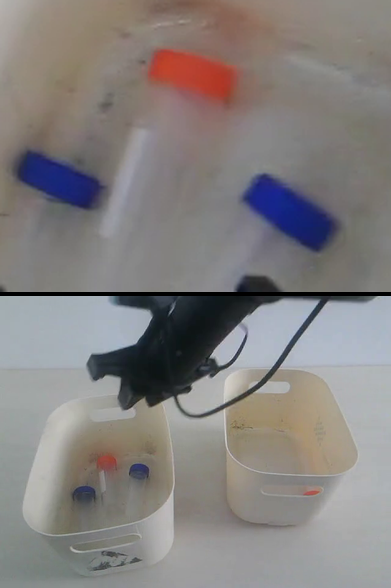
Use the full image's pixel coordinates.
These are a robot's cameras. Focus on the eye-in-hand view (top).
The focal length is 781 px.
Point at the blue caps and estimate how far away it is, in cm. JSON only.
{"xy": [59, 178], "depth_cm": 32.3}
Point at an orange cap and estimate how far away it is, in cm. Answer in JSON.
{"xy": [191, 75], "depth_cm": 31.6}
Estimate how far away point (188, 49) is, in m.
0.325
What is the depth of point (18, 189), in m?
0.338
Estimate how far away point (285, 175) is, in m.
0.307
